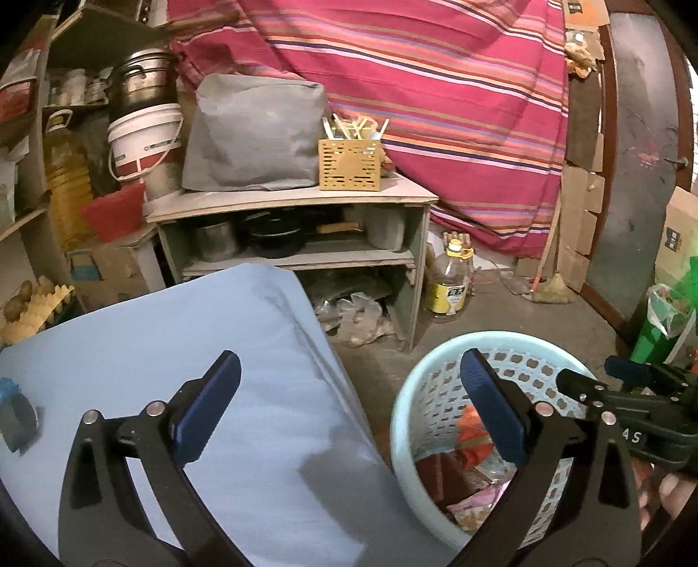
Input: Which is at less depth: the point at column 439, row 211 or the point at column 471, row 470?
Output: the point at column 471, row 470
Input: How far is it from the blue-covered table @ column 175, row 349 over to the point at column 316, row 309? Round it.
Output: ~24 in
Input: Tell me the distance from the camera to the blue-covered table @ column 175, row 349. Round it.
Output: ~11 in
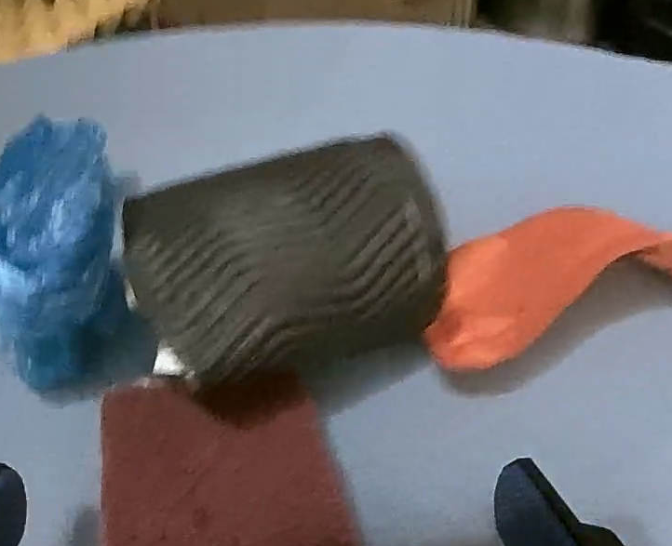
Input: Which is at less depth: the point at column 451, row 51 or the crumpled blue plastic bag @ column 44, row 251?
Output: the crumpled blue plastic bag @ column 44, row 251
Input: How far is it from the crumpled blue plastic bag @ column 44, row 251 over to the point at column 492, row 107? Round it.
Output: ~9 in
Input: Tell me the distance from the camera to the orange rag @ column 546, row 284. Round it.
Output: ~6 in
